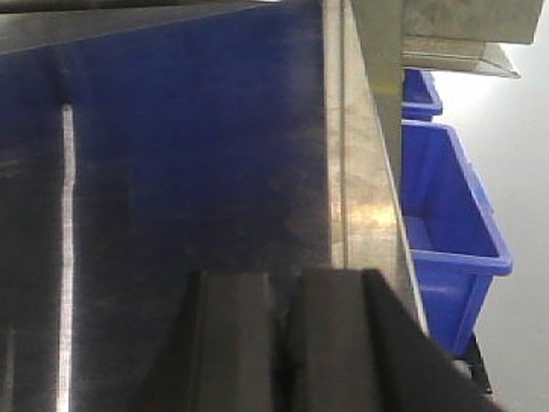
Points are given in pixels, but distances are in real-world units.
Question: What distance separates the spot at pixel <46, 177> from the spot at pixel <134, 382>?
Answer: ~11.6cm

Question: What distance separates the spot at pixel <34, 202> from the spot at pixel <96, 256>?
Answer: ~5.2cm

Question: What distance separates the spot at pixel <362, 139> from the spot at pixel <399, 257>?
Answer: ~8.0cm

Question: How far does the camera sit from the spot at pixel <399, 257>?
Answer: ~30.5cm

Question: Please verify whether the lens is less than 40cm from the spot at pixel <134, 382>. Write 1 for yes and 0 for no.
Answer: 1

Question: Determine whether the spot at pixel <46, 177> is positioned at a distance of less than 25cm from the camera. Write 1 for yes and 0 for no.
Answer: 0

